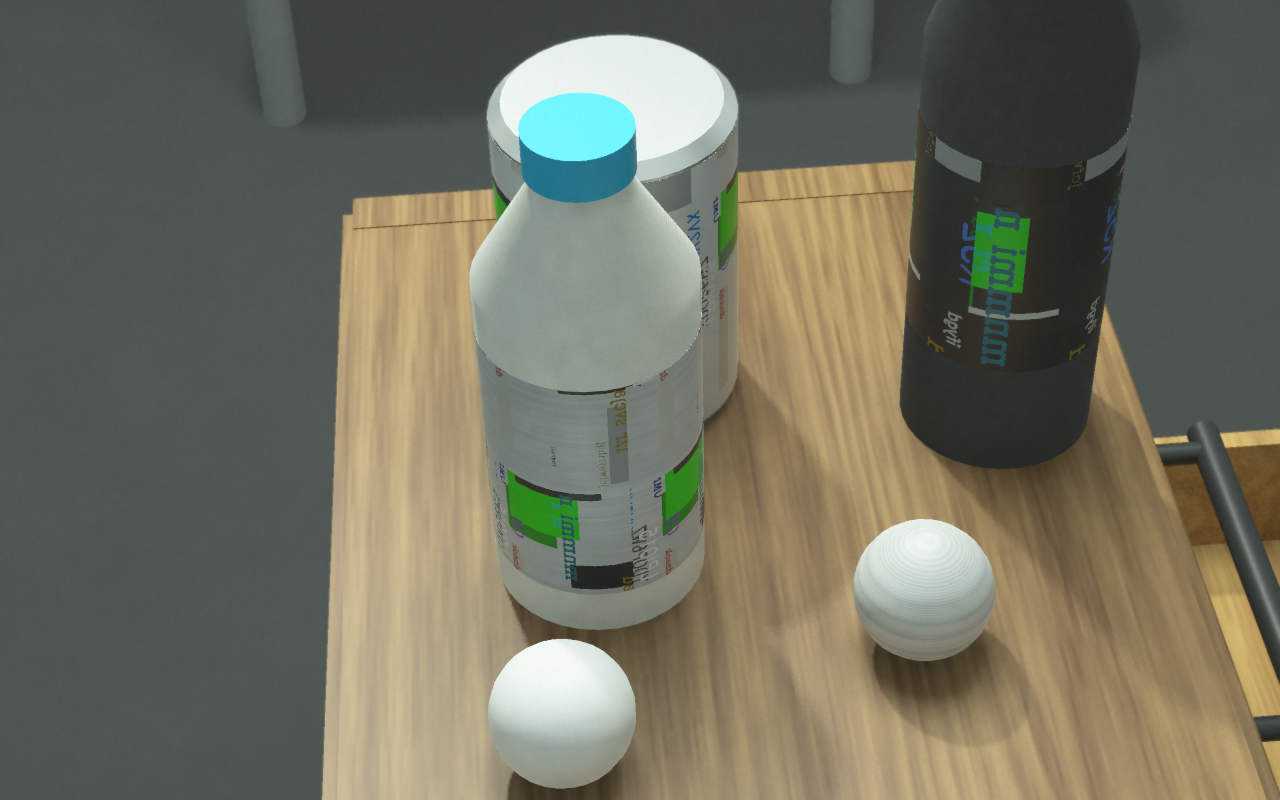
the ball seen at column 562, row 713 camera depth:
58.8cm
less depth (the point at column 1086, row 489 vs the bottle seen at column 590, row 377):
the bottle seen at column 590, row 377
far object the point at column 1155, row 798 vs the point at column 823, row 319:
the point at column 823, row 319
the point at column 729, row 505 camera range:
69.2cm
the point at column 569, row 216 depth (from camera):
57.7cm
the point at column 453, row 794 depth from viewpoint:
61.3cm
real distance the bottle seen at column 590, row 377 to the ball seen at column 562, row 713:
8.8cm
